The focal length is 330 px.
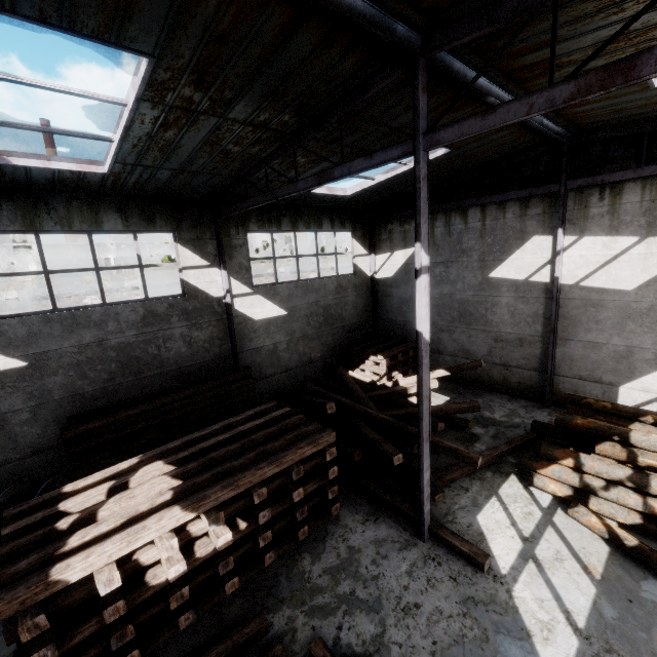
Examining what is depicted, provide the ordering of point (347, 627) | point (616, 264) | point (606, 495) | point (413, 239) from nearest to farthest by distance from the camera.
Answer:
point (347, 627), point (606, 495), point (616, 264), point (413, 239)

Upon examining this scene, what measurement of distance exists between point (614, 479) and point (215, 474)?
7.89 metres

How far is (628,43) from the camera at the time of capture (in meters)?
4.97

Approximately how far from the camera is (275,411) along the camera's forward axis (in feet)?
27.1

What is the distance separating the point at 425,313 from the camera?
5699 mm

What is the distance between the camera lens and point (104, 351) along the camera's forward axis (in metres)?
9.44

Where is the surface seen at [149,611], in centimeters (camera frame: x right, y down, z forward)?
(-272, 429, 498)

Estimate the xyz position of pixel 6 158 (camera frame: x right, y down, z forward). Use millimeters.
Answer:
(-6513, -3438, 6648)

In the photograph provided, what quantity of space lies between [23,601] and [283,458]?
375 centimetres

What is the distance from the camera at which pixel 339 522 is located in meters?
7.25

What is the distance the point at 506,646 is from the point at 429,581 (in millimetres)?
1308

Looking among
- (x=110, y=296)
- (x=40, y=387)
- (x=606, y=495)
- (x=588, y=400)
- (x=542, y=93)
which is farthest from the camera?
(x=110, y=296)

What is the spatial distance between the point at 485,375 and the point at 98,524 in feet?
42.2

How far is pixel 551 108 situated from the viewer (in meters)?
3.82

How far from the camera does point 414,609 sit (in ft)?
17.6

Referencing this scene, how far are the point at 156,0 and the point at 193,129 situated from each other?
2933mm

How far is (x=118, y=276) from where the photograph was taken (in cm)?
2156

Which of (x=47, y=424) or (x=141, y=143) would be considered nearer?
(x=141, y=143)

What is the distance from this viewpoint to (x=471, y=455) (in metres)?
7.38

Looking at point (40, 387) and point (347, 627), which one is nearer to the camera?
point (347, 627)

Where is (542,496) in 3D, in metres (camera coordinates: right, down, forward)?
(4.92, 3.86, 7.56)

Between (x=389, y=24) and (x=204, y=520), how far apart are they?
7794 mm

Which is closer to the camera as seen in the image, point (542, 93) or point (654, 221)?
point (542, 93)
